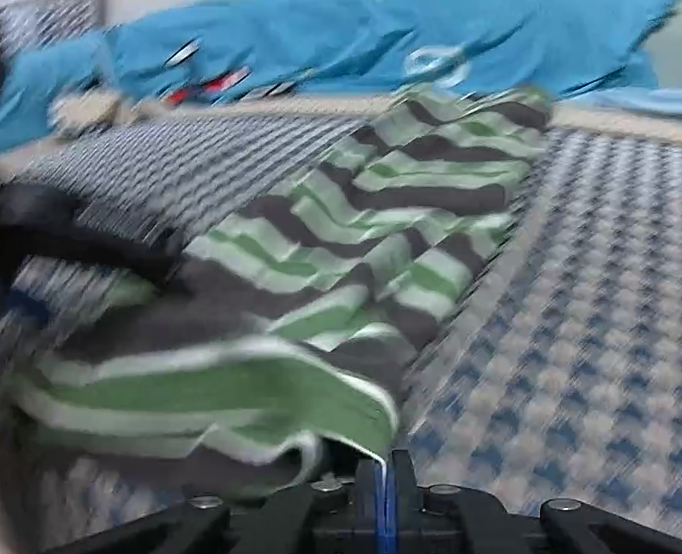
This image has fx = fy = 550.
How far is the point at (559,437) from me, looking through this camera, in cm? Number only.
19.7
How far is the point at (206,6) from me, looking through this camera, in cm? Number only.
77.0
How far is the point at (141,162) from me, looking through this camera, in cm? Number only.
61.3
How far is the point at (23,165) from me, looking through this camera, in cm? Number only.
68.8
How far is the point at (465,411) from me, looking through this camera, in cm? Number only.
21.7
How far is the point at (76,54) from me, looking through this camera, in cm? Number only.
79.6
